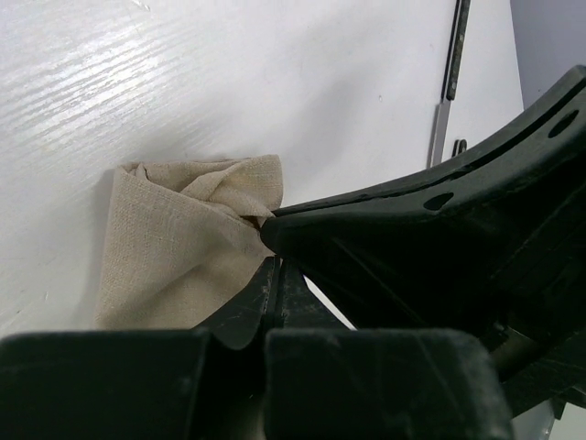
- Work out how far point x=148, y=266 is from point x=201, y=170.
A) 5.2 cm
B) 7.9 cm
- A
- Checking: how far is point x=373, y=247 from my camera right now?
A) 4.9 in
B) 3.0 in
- A
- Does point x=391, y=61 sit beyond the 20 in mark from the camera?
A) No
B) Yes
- A
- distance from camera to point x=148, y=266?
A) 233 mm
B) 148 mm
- B
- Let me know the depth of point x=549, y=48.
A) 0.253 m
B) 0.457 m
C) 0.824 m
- B
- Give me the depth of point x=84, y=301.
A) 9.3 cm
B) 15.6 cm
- B
